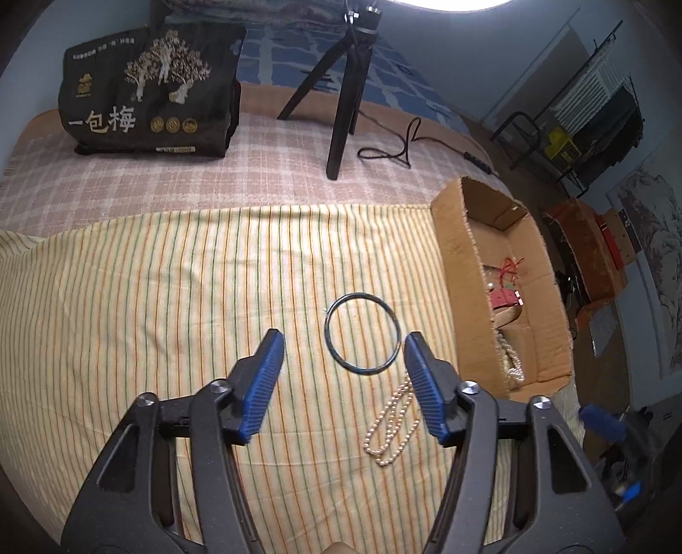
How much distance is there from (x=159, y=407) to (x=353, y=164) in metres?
0.321

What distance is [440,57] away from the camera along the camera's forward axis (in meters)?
1.207

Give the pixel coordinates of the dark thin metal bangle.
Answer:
(326,336)

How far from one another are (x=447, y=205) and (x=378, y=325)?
162 mm

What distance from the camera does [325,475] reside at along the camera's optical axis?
153 mm

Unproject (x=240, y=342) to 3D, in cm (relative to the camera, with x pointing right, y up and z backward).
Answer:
(-7.5, -5.5, -18.0)

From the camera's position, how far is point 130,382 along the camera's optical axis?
13.2 centimetres

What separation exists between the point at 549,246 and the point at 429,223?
1.476 m

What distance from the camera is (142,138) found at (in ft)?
0.628

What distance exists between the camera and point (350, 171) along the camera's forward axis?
308 mm

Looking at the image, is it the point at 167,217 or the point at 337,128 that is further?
the point at 337,128

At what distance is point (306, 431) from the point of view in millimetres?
166

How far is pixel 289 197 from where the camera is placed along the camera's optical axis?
254mm

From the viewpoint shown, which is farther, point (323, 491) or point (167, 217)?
point (167, 217)

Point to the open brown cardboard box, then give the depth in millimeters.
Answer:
[451,256], 267 millimeters

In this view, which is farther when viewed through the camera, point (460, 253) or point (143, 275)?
point (460, 253)

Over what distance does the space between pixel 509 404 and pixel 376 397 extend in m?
0.146

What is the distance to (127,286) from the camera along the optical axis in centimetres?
15.9

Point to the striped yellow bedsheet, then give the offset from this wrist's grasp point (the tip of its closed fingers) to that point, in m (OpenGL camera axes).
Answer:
[170,277], offset (-0.136, 0.027, -0.047)

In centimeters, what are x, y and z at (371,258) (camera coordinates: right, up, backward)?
(2.9, 1.0, -25.5)
